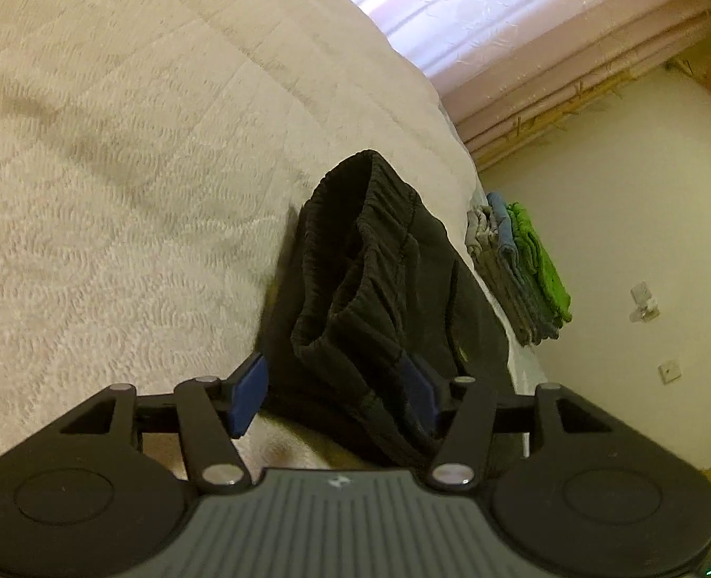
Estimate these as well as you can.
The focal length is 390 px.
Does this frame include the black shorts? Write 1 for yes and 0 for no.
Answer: 1
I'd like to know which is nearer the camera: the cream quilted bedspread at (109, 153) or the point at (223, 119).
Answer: I'd say the cream quilted bedspread at (109, 153).
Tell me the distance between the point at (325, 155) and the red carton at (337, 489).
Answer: There isn't a red carton in this view.
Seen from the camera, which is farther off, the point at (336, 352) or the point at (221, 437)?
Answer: The point at (336, 352) is further.
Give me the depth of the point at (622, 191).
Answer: Its depth is about 163.4 centimetres.
